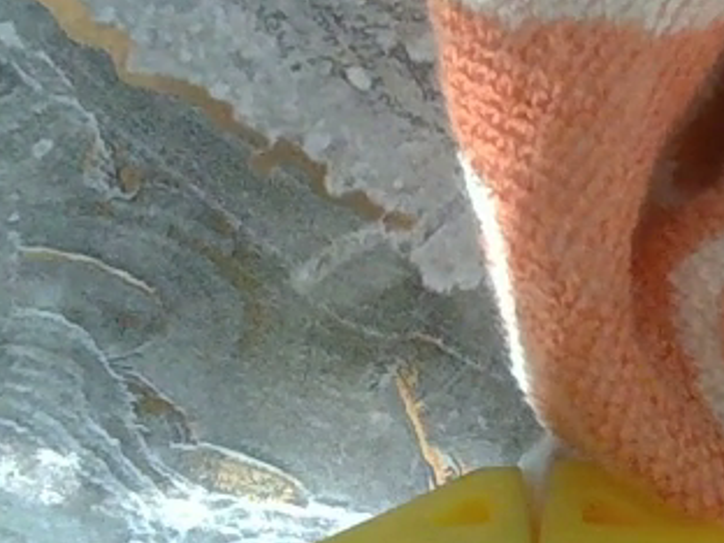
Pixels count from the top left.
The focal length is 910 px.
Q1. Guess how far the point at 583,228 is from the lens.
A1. 2.9in.

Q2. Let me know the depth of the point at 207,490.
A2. 4.5in.

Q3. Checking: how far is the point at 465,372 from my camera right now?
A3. 4.4in.

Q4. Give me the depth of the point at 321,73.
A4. 3.9in.

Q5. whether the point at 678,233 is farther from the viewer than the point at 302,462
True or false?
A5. False.

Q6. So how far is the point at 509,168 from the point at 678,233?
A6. 0.6in.

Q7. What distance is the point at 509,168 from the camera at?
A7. 3.0in.

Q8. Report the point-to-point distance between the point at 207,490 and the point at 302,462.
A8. 0.4in.

